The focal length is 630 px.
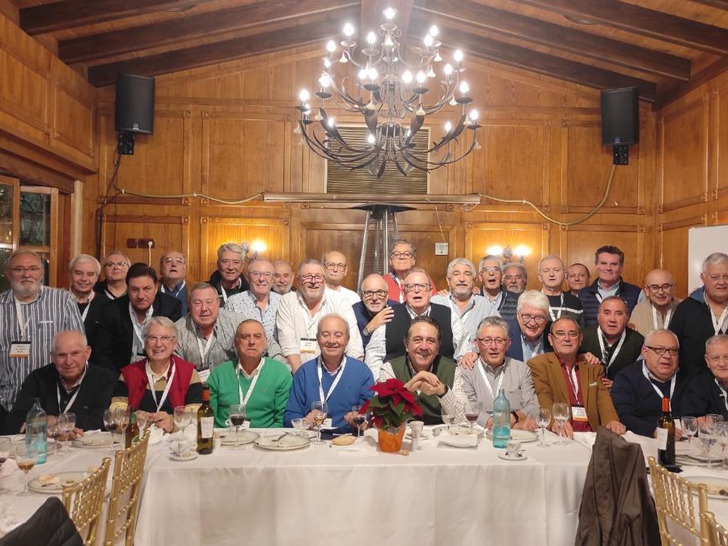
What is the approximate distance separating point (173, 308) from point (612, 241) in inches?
213

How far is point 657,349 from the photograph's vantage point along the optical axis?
141 inches

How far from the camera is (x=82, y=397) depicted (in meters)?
3.59

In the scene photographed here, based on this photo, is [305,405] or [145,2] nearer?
[305,405]

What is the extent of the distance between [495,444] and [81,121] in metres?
5.97

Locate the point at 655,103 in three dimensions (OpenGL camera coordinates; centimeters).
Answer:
(355, 206, -759)

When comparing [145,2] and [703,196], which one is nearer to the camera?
[145,2]

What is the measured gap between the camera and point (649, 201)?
7701mm

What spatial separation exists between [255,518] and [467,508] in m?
0.97

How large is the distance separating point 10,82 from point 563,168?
5947mm

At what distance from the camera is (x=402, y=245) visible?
5224 millimetres

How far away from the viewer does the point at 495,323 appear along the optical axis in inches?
147

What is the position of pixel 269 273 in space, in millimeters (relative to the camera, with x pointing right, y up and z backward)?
(-748, 0, -5043)

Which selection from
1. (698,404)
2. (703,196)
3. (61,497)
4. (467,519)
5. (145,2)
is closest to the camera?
(61,497)

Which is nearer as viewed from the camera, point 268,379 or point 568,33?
point 268,379

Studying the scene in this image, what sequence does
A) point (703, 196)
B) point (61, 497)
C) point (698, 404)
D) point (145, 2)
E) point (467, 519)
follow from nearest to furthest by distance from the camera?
1. point (61, 497)
2. point (467, 519)
3. point (698, 404)
4. point (145, 2)
5. point (703, 196)

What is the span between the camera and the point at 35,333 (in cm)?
429

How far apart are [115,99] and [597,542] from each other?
7.02 meters

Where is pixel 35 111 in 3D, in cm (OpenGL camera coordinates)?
(-302, 149, -589)

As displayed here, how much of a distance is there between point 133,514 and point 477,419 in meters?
1.76

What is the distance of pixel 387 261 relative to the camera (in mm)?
6875

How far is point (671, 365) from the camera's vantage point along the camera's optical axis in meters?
3.56

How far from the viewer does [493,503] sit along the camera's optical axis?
2.91m
